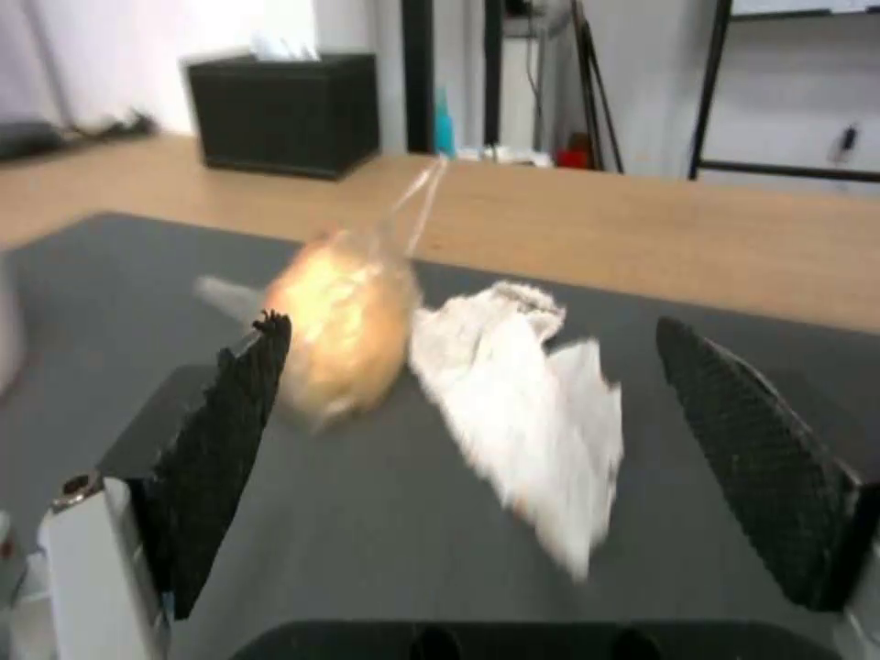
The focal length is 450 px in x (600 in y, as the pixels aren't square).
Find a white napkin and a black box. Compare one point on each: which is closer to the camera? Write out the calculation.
White napkin: pixel (533, 418), depth: about 21.6 cm
Black box: pixel (294, 117), depth: about 50.1 cm
Depths: 21.6 < 50.1
Closer: white napkin
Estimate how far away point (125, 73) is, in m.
0.708
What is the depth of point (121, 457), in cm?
7.6
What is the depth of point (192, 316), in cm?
31.7
